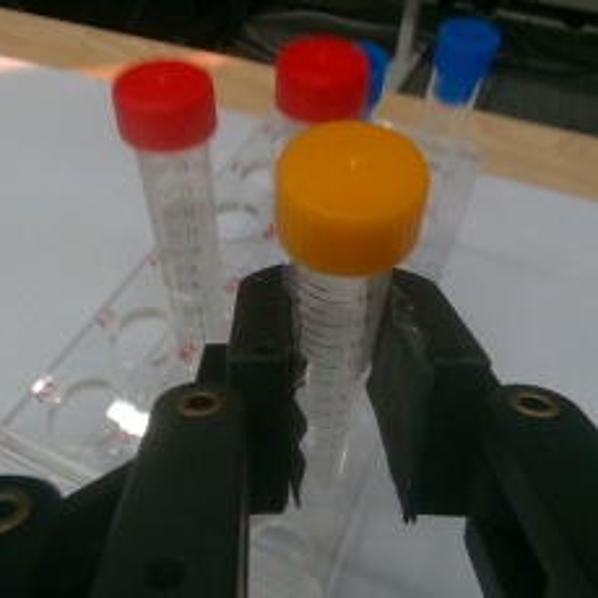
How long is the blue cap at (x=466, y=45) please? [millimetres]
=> I'd guess 22 millimetres.
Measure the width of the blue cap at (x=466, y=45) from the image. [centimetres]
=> Something like 1.4 centimetres.
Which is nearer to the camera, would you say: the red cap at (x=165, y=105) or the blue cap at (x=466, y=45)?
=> It looks like the red cap is nearer.
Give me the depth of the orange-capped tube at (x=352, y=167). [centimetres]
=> That's 6.1 centimetres.
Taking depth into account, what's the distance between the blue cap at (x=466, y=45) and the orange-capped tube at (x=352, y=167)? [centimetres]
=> It's about 11.2 centimetres.
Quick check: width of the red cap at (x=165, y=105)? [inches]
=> Just about 0.8 inches.
